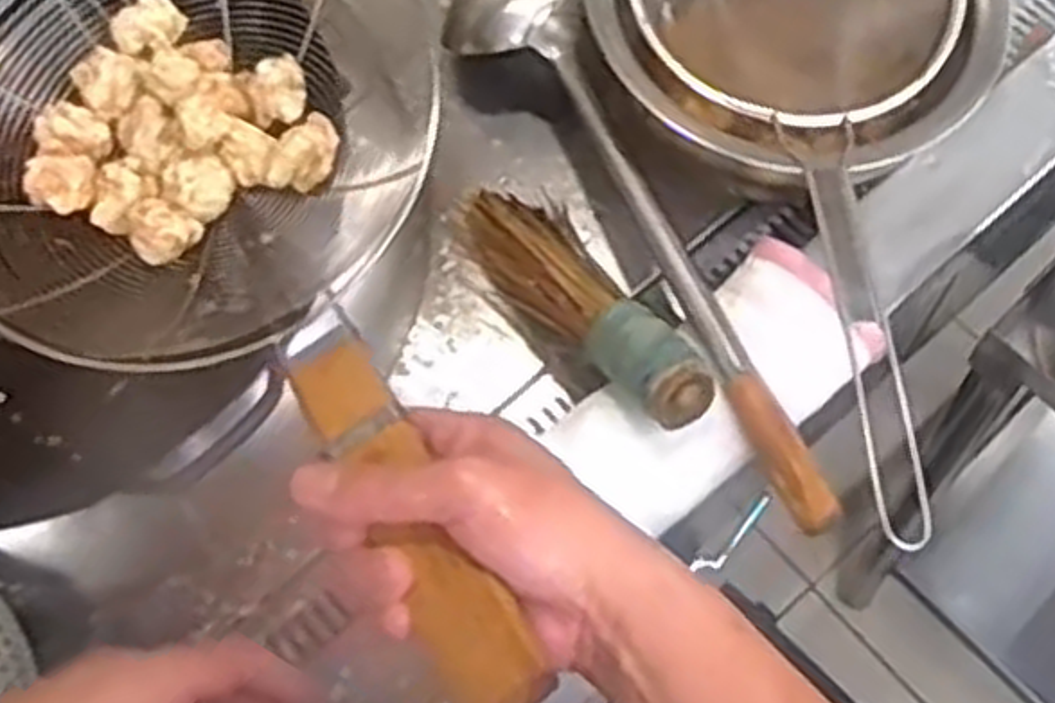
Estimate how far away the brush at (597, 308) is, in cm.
85.0
